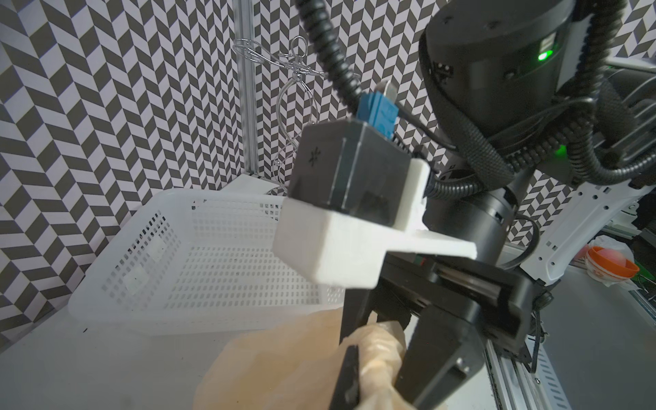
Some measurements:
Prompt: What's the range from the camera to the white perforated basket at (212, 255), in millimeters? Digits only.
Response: 478

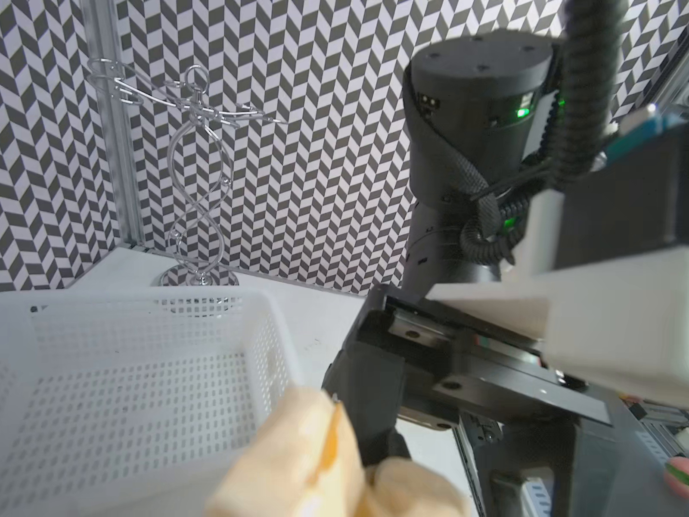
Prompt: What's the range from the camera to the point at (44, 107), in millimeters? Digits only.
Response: 423

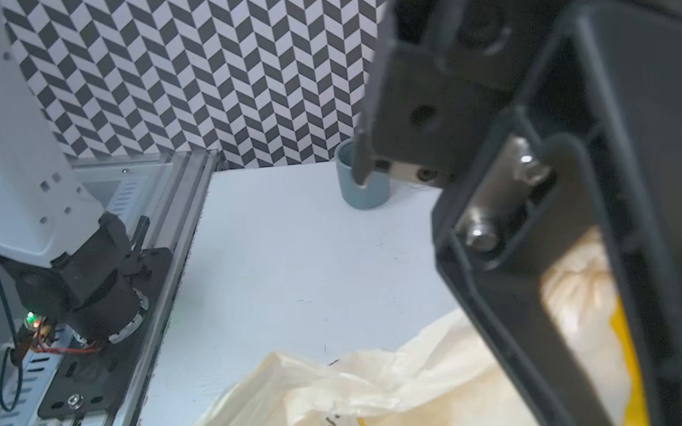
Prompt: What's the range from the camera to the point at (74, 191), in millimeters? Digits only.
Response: 360

